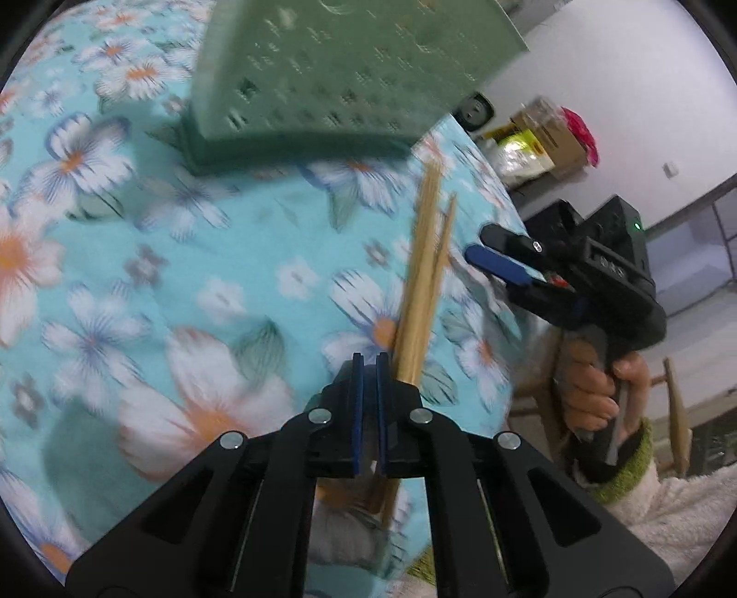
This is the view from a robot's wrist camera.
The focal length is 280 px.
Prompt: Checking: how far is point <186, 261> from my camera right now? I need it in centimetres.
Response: 9 cm, roughly.

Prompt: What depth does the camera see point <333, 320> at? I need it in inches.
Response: Approximately 5 in.

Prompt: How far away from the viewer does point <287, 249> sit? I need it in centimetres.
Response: It's 12 cm away.

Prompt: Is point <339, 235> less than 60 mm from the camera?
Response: no

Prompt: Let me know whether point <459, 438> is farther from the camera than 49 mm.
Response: yes

